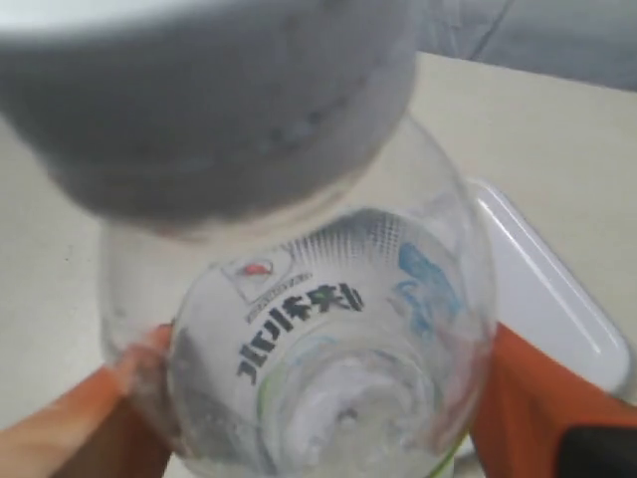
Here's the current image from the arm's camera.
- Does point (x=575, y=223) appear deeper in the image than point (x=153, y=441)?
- Yes
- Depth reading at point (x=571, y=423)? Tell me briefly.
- The camera is separated from point (x=571, y=423) by 2.8 in.
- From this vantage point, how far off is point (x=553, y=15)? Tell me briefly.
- Relative to the camera, point (x=553, y=15) sits at a depth of 21.4 in.
